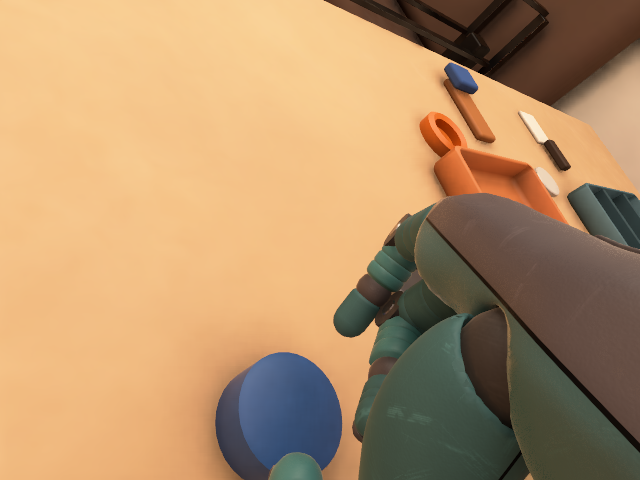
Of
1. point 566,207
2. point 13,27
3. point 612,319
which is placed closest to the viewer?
point 612,319

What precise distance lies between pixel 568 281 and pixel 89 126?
0.712ft

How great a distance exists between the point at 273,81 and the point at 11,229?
0.21 m

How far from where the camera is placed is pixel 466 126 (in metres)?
0.52

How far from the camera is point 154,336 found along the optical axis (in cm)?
18.4

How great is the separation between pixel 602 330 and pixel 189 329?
0.540ft

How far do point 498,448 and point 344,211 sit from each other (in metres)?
0.23

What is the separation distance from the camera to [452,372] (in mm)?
79

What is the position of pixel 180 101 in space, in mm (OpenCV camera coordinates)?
(-80, -80, 264)

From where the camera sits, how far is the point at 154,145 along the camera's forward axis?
235 mm

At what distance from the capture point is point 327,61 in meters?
0.40

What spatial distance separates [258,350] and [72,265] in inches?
3.35

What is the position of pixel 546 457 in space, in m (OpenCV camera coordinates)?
(0.031, 0.029, 0.062)

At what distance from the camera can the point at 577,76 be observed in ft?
3.56

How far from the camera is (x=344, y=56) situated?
0.43 meters

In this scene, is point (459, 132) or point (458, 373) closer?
point (458, 373)

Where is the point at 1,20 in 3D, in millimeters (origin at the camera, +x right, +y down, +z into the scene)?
(-152, -105, 219)

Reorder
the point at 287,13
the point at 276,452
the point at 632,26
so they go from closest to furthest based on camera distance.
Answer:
the point at 276,452 < the point at 287,13 < the point at 632,26

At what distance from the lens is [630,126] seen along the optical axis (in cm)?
108.5

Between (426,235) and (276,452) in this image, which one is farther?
(276,452)

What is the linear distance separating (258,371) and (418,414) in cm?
10.8

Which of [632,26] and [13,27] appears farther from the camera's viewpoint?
[632,26]

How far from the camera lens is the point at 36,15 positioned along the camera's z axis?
0.766ft
